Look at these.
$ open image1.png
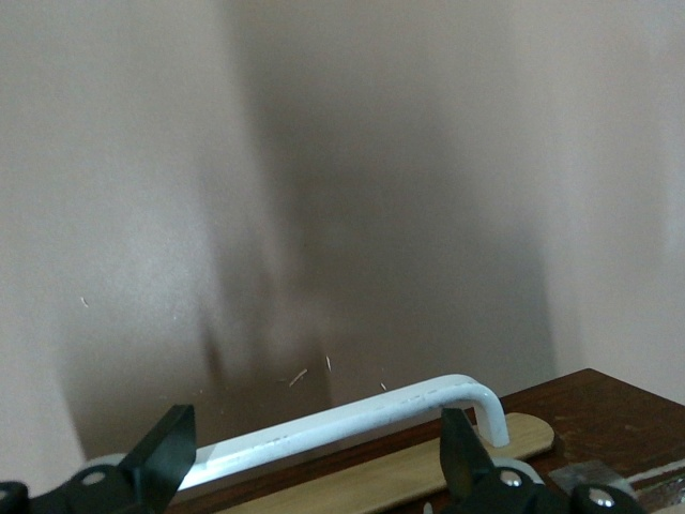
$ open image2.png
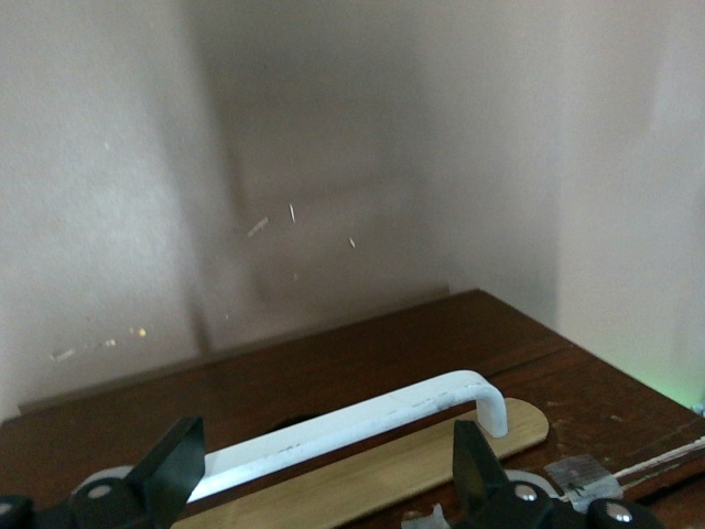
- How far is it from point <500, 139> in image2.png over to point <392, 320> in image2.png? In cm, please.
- 15.5 centimeters
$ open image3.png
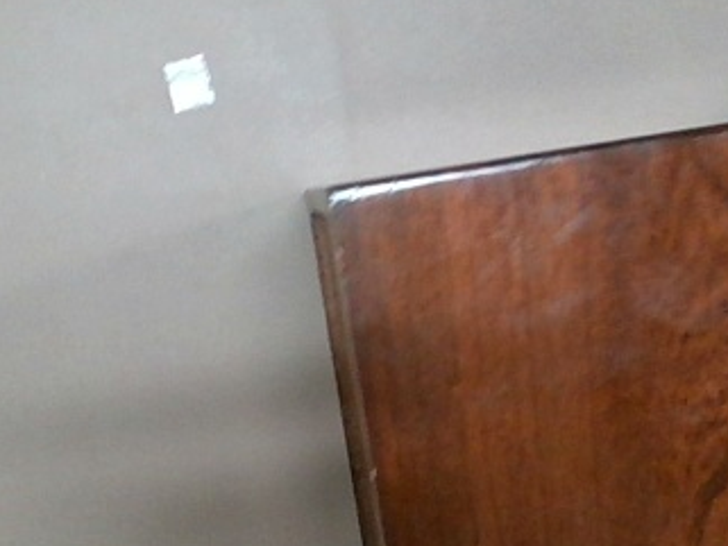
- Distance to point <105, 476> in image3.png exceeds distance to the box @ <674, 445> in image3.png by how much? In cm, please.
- 18.1 centimeters
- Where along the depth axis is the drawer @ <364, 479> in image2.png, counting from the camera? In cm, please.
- 18.0 centimeters
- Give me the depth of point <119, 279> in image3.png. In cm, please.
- 53.0 centimeters
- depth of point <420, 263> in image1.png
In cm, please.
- 31.1 centimeters
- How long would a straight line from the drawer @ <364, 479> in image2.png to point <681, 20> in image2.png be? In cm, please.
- 40.7 centimeters
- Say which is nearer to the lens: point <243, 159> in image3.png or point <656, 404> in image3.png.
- point <656, 404> in image3.png
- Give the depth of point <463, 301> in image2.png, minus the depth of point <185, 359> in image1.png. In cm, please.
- 4.2 centimeters
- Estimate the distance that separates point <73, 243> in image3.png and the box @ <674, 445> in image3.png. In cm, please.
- 35.4 centimeters
